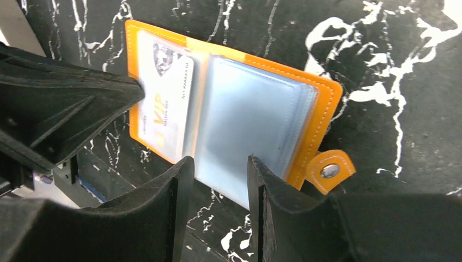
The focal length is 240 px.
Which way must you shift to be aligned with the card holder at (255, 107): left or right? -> Right.
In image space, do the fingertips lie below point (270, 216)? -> No.
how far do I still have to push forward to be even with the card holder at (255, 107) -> 2.1 centimeters.
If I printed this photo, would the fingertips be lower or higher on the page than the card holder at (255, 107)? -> Lower.
